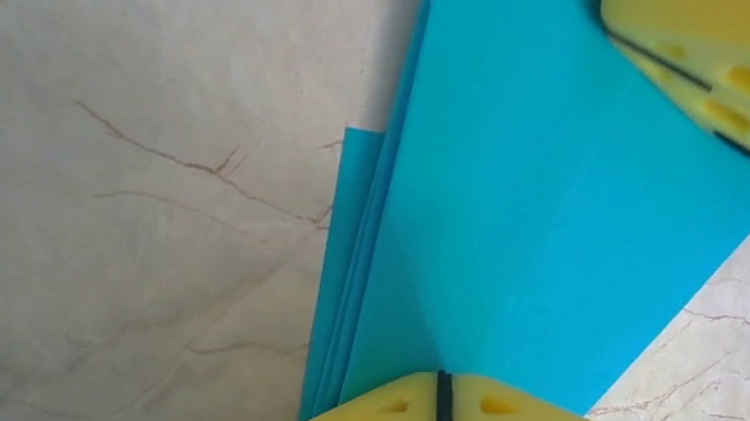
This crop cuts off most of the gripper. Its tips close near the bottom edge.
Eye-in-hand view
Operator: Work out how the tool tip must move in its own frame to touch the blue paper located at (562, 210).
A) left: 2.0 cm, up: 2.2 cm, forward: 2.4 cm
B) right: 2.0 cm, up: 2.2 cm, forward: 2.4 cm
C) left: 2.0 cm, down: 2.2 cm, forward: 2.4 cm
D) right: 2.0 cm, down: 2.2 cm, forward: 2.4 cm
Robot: B
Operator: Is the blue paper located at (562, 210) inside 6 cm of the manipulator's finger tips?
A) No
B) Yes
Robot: B
